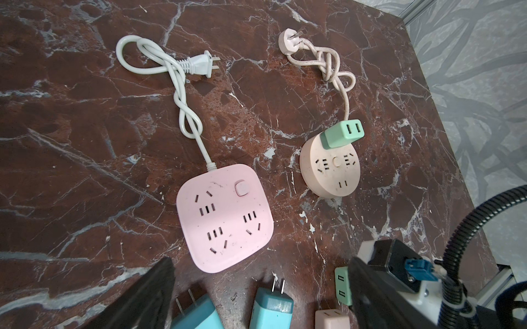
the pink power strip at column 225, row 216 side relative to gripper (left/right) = left
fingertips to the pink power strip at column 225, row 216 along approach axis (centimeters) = 10
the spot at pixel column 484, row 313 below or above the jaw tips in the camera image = below
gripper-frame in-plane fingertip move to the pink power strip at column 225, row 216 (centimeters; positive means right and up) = (-4, -5)
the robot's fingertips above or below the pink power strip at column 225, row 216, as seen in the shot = below
